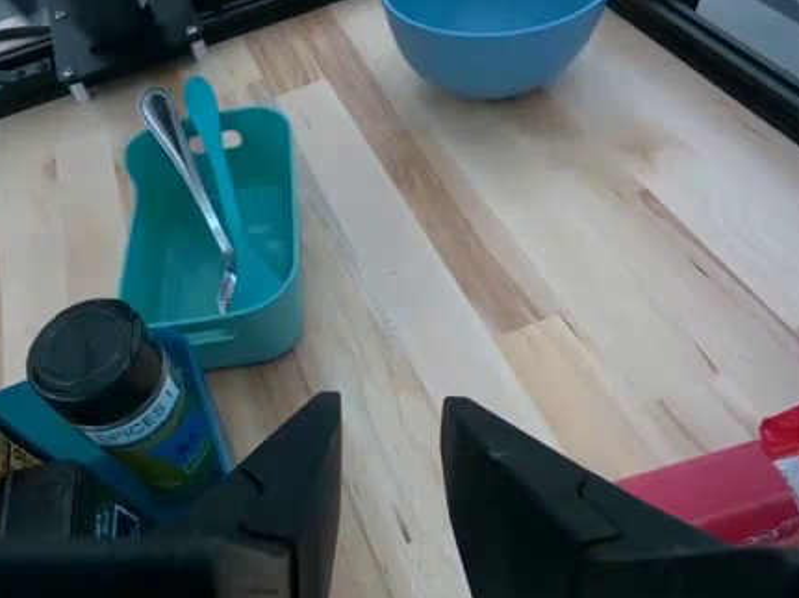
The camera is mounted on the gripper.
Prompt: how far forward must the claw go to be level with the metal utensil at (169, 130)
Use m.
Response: That'd be 0.277 m.

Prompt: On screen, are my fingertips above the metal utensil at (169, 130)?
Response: No.

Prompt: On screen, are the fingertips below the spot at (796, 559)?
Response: No.

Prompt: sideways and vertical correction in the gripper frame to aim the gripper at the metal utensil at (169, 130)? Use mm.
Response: The gripper should go 111 mm to the left and 34 mm up.

